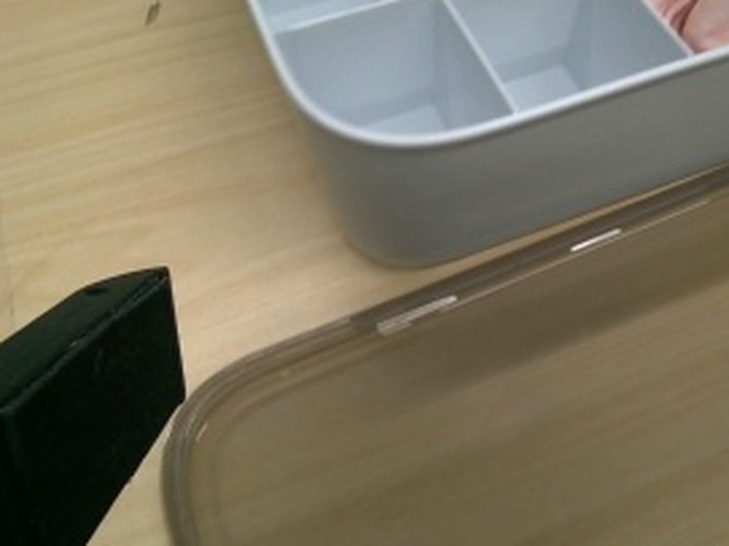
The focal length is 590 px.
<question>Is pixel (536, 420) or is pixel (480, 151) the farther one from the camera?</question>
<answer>pixel (536, 420)</answer>
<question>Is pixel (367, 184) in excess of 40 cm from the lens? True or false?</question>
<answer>false</answer>
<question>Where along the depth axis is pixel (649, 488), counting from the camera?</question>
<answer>17.0 cm</answer>
